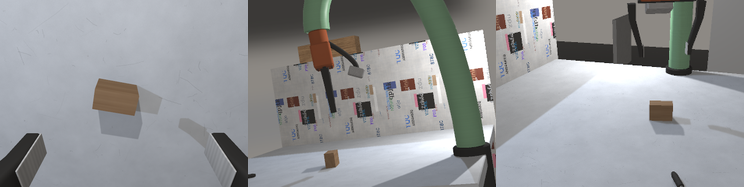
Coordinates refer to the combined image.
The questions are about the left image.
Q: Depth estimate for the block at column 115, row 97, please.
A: It's about 0.211 metres away.
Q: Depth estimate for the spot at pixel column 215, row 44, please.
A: It's about 0.226 metres away.
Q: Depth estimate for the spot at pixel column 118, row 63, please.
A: It's about 0.235 metres away.
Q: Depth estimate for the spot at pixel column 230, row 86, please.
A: It's about 0.249 metres away.
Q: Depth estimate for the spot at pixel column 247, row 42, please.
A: It's about 0.226 metres away.
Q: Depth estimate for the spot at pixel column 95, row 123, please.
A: It's about 0.271 metres away.
